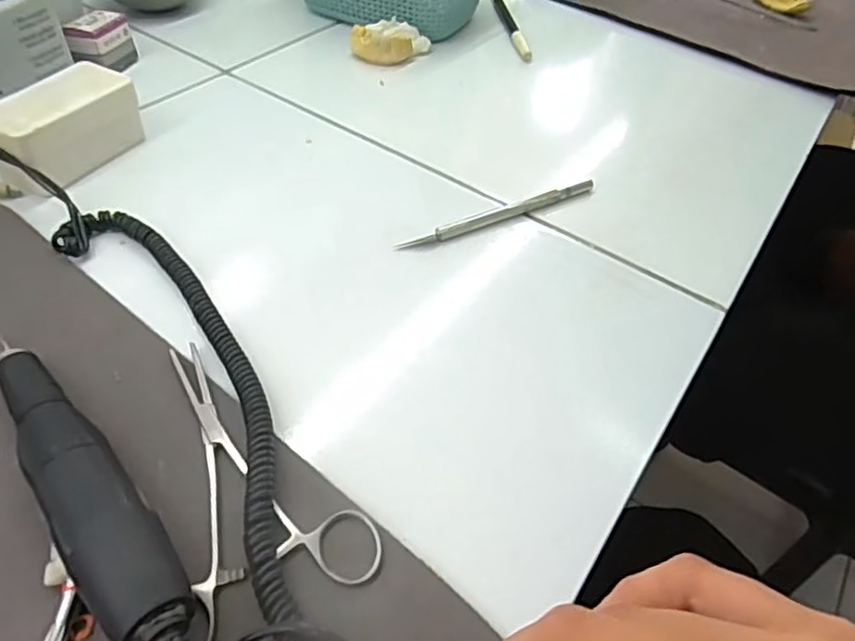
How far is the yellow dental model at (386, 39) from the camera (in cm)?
52.0
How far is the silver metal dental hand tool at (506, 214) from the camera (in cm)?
38.3
